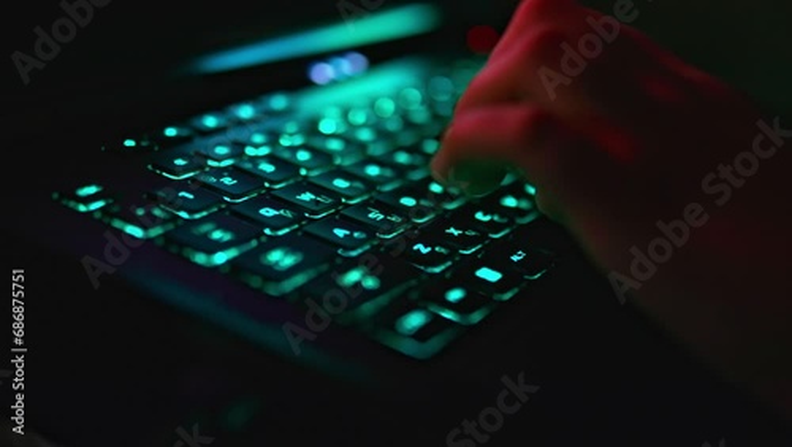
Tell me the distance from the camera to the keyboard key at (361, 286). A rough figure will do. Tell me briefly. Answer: Maybe 32cm.
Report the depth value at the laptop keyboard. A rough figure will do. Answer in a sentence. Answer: I'd say 37cm.
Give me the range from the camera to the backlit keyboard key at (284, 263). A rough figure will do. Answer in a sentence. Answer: It's roughly 32cm from the lens.
